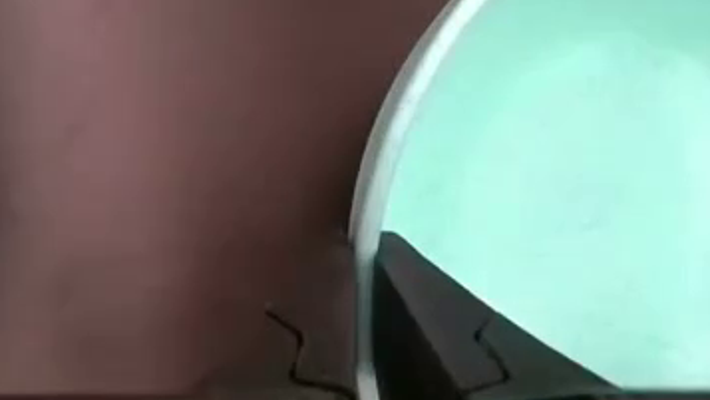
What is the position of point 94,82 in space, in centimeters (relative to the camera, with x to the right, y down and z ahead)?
(-7.2, -3.2, 17.0)

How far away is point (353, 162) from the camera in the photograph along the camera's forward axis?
0.185 meters

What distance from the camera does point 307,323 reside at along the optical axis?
0.073m

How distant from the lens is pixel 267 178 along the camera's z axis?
17.9 cm

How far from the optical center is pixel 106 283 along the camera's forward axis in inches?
6.61

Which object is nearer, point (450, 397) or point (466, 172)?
point (450, 397)

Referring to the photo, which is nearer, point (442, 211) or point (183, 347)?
point (442, 211)

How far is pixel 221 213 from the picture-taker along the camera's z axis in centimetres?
17.6

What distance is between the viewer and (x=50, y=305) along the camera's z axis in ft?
0.540

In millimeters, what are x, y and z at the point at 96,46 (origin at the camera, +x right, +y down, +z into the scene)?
(-72, -43, 171)

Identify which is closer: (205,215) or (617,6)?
(617,6)

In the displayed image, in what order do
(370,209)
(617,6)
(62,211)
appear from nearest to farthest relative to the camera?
(370,209) → (617,6) → (62,211)

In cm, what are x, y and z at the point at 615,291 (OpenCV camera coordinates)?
(5.8, 2.0, 15.2)

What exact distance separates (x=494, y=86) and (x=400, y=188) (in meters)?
0.029

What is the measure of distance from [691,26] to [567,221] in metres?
0.049

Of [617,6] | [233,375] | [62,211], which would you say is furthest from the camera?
[62,211]

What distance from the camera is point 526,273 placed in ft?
0.478

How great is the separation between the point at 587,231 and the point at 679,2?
0.052 m

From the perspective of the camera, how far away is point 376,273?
0.091 metres

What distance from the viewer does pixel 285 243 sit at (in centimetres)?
17.9

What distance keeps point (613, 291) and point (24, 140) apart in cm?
15.2

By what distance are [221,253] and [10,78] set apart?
0.075m

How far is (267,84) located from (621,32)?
0.301 ft
